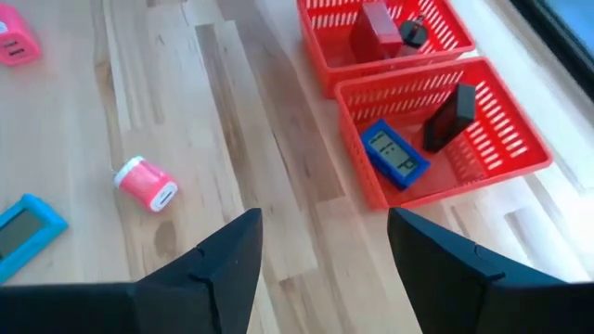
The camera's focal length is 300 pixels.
Q1. Panning which way, left or right, would be a mistake if you want the teal LCD clock seen at (32, 224) centred in the shot?
A1. right

Q2. If this shot were displayed unmirrored, unlike a selfie preview, is the small clock seen at (396, 160) on the right or left of the pale pink plug adapter?
A2. right

Q3. In a coordinate system for this image where y increases upward, would the small clock seen at (396, 160) get a lower y value than the teal LCD clock seen at (32, 224)?
A3. no

Q4. To keep the pale pink plug adapter in the shot while discarding one half, left or right, which half goes?
A4. right

Q5. In standard image coordinates, where y grows downward, which of the pale pink plug adapter or the small clock seen at (396, 160) has the smaller y value?
A5. the pale pink plug adapter

